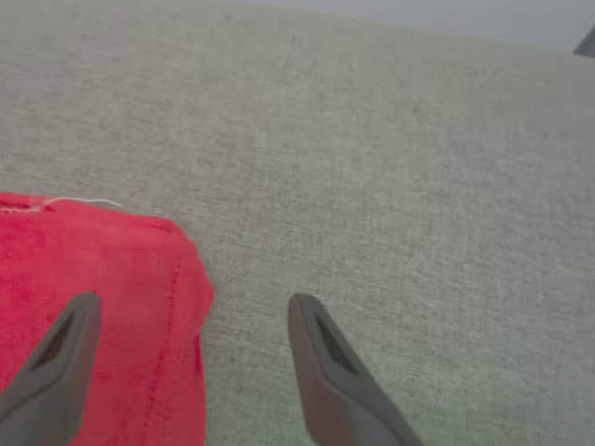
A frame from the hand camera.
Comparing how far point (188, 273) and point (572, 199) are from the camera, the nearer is point (188, 273).
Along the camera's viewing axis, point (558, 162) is 21.4 cm out.
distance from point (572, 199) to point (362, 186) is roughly 8.0 cm
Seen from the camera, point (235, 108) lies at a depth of 19.9 cm.
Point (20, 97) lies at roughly 18.4 cm from the camera.
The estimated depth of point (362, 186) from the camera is 18.7 cm.
